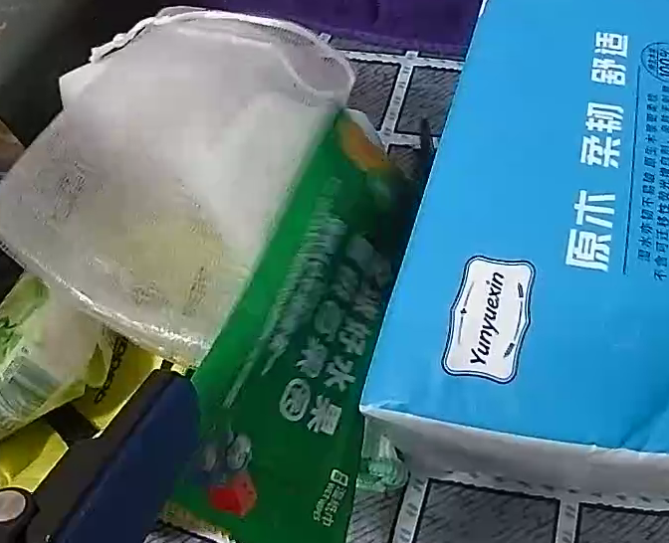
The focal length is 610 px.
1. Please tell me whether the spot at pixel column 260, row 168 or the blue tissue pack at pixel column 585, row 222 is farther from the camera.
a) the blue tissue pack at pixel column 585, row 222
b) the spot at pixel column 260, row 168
b) the spot at pixel column 260, row 168
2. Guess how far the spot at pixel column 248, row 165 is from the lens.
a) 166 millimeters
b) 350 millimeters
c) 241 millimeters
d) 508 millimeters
a) 166 millimeters
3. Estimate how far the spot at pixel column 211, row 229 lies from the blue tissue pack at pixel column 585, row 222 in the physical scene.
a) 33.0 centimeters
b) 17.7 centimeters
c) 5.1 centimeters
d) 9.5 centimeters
d) 9.5 centimeters
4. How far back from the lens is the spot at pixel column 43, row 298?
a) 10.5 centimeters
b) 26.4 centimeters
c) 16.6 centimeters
c) 16.6 centimeters
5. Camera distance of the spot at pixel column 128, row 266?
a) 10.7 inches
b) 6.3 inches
b) 6.3 inches
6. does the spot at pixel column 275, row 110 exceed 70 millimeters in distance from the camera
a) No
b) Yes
b) Yes
